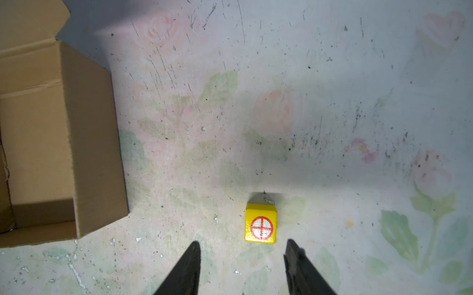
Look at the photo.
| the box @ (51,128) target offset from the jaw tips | left by 217 millimeters / up by 26 millimeters / forward by 126 millimeters |
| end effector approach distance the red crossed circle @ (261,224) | 49 millimeters |
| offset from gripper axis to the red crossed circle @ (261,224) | right by 21 millimeters / down by 37 millimeters |
